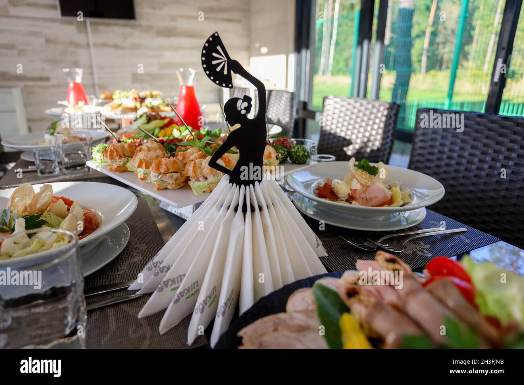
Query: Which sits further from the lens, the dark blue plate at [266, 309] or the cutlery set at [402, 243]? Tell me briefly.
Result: It would be the cutlery set.
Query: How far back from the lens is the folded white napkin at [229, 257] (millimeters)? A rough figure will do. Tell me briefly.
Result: Approximately 407 mm.
